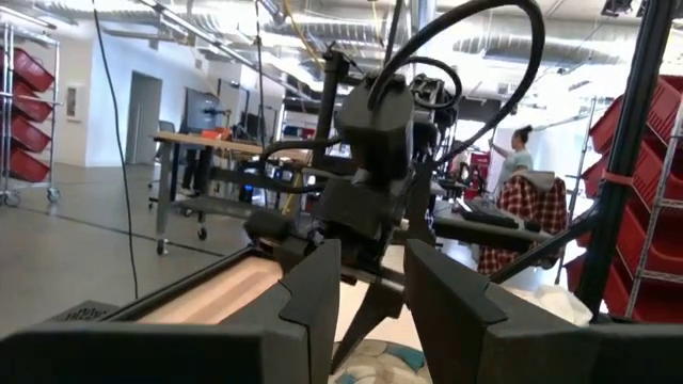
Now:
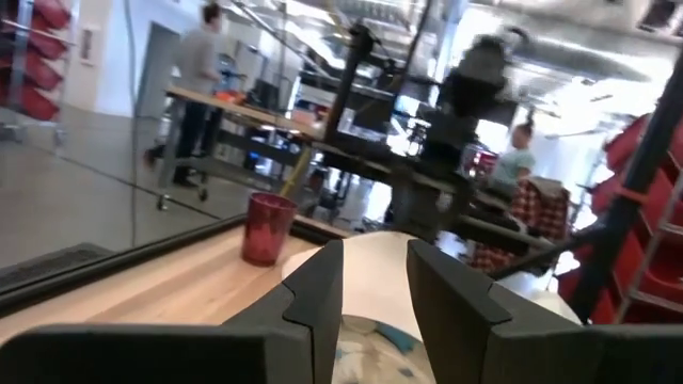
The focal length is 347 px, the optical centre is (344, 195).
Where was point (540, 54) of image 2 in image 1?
[512, 51]
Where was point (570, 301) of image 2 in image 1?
[578, 290]
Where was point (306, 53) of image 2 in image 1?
[287, 81]
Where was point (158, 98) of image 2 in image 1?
[148, 144]
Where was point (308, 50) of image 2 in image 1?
[289, 77]
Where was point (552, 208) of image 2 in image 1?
[548, 199]
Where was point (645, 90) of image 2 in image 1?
[619, 71]
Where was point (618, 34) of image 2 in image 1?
[584, 23]
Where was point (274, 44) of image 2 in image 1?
[255, 76]
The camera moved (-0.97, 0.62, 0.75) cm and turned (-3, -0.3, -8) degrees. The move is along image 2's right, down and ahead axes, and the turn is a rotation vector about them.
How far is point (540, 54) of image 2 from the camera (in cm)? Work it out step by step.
Same point in image 1: (512, 51)
Lens distortion: small
Without the rotation = (512, 51) rotated by (3, 0.3, 8) degrees = (538, 55)
Shift in x = 538 - 540 = -2 px, too small to triangulate
Depth: about 408.6 cm
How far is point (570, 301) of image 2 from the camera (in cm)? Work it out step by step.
Same point in image 1: (578, 290)
Lens distortion: small
Without the rotation = (578, 290) rotated by (3, 0.3, 8) degrees = (563, 302)
Shift in x = 563 - 570 = -7 px, too small to triangulate
Depth: about 69.0 cm
